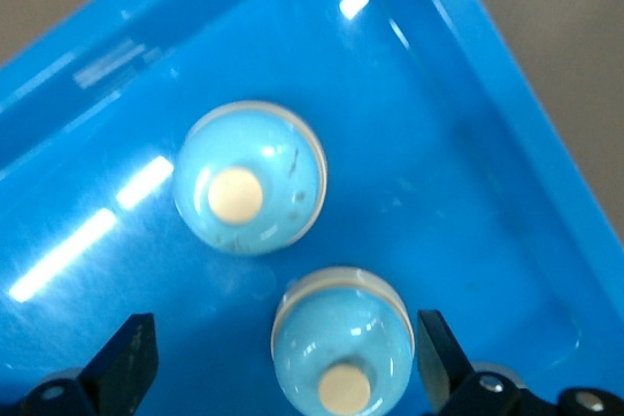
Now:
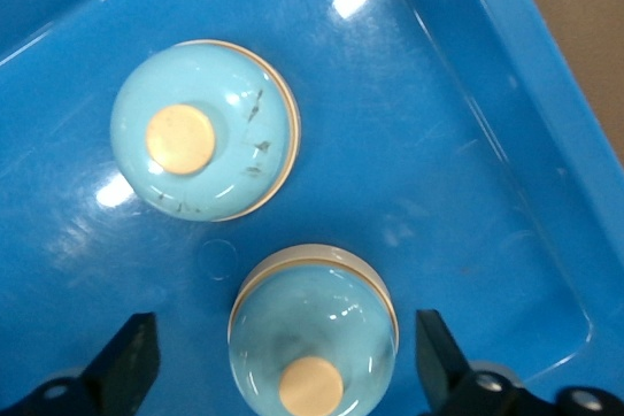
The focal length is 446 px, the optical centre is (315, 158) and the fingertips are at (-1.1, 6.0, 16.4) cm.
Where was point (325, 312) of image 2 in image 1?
[353, 326]
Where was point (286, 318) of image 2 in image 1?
[321, 333]
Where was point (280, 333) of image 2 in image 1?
[317, 346]
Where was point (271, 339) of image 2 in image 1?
[310, 350]
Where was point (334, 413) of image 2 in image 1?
[363, 409]
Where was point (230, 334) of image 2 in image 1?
[273, 346]
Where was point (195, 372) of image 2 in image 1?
[244, 377]
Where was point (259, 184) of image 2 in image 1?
[297, 225]
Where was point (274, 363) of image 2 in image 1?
[313, 370]
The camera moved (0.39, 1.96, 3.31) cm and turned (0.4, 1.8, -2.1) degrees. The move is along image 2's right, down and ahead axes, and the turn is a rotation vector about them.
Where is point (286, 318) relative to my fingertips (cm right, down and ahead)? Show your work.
In image 1: (321, 333)
Lens distortion: small
Without the rotation = (321, 333) rotated by (-0.4, -1.8, 2.1) degrees = (300, 337)
Shift in y = 337 − 318 = 19 px
Pixels from centre = 337 − 158 = 179 px
Depth = (focal length × move down − pixels from centre × move ahead) / shift = (446 × 1.96 − 179 × 3.31) / 19 = (874.16 − 592.49) / 19 = 281.67 / 19 = 14.8 cm
Right of the camera = (x − centre x) × depth / focal length = (286 − 315) × 14.8 / 446 = -1.0 cm
Down from the camera = (y − centre y) × depth / focal length = (318 − 158) × 14.8 / 446 = 5.3 cm
Offset = (right, down, depth) − fingertips = (-1.0, 5.3, 14.8) − (-1.1, 6.0, 16.4) = (0.1, -0.7, -1.6) cm
Between the fingers? yes
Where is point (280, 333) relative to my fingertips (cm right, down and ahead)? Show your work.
In image 1: (317, 346)
Lens distortion: small
Without the rotation = (317, 346) rotated by (-0.4, -1.8, 2.1) degrees = (296, 349)
Shift in x = 296 − 280 = 16 px
Pixels from centre = 296 − 315 = -19 px
Depth = (focal length × move right − pixels from centre × move ahead) / shift = (446 × 0.39 − (-19) × 3.31) / 16 = (173.94 − (-62.89)) / 16 = 236.83 / 16 = 14.8 cm
Right of the camera = (x − centre x) × depth / focal length = (280 − 315) × 14.8 / 446 = -1.2 cm
Down from the camera = (y − centre y) × depth / focal length = (333 − 158) × 14.8 / 446 = 5.8 cm
Offset = (right, down, depth) − fingertips = (-1.2, 5.8, 14.8) − (-1.1, 6.0, 16.4) = (-0.1, -0.2, -1.6) cm
Between the fingers? yes
